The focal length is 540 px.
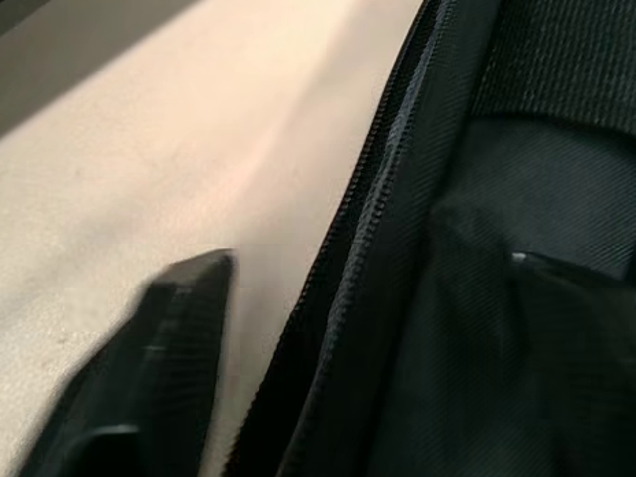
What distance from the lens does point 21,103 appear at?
0.12 meters

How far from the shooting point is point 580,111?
111 mm

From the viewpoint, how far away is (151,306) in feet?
0.24

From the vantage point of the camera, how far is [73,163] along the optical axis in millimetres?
118

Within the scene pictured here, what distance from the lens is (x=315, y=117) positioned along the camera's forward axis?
0.432 ft

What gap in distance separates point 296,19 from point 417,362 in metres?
0.09

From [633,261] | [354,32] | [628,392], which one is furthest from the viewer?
[354,32]

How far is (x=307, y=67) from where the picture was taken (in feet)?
0.45

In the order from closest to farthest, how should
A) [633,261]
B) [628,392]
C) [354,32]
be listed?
[628,392] < [633,261] < [354,32]

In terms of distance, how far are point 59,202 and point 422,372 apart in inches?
3.26

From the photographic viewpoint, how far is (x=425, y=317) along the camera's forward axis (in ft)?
0.32

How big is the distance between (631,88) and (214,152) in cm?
9.2

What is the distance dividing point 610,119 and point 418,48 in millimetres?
43

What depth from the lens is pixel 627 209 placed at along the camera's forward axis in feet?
0.32

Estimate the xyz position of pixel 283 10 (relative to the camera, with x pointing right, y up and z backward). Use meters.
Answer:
(-0.009, 0.060, -0.140)

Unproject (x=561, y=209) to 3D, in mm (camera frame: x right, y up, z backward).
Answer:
(46, 6, -100)

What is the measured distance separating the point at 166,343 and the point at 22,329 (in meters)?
0.06

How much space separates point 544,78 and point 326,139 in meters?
0.05

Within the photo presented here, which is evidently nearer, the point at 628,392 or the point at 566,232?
the point at 628,392

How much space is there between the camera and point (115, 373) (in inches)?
2.54

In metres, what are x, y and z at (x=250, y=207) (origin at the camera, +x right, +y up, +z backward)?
(-0.015, 0.007, -0.122)

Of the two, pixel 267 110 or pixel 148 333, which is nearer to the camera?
pixel 148 333

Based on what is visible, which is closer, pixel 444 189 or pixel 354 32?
pixel 444 189
